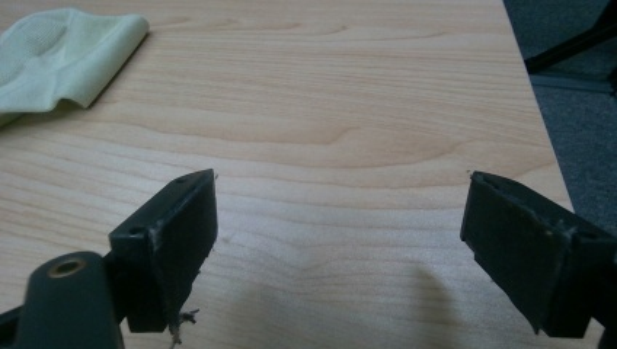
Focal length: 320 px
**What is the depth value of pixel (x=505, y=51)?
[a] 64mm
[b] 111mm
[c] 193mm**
c

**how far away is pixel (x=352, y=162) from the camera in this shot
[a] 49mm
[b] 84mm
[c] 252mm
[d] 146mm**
d

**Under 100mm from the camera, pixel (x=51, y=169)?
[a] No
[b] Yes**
a

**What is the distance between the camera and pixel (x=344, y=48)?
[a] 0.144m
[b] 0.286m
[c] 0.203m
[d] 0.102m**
c

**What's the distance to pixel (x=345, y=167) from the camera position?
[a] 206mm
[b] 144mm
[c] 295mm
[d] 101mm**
b

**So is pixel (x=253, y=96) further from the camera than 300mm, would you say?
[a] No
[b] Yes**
a

